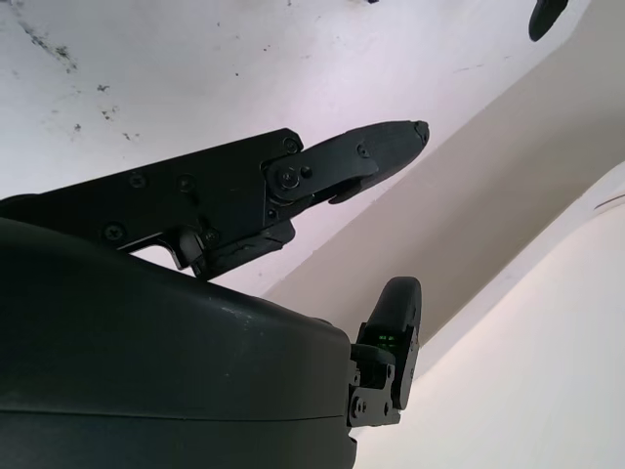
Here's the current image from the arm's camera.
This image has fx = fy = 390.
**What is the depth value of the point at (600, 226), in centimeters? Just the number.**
75.1

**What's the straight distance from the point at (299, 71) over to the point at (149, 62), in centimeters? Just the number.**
13.4

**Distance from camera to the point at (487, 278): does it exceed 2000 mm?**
no

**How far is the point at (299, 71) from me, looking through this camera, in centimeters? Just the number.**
32.9

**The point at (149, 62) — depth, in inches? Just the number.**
9.2

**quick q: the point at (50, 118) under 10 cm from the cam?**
no

